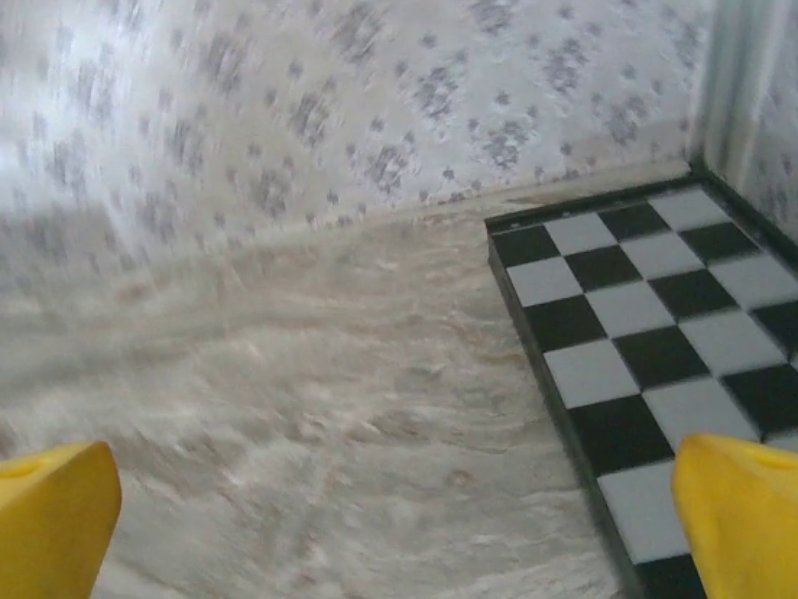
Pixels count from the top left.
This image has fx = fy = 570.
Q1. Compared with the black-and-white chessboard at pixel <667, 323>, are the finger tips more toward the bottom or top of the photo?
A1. Bottom.

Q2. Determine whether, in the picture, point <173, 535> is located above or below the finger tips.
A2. Below.

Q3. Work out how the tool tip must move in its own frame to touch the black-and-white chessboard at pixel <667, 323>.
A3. 161 millimeters right, 106 millimeters down and 209 millimeters forward.

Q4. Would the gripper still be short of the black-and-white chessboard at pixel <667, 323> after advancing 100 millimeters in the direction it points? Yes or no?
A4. Yes.

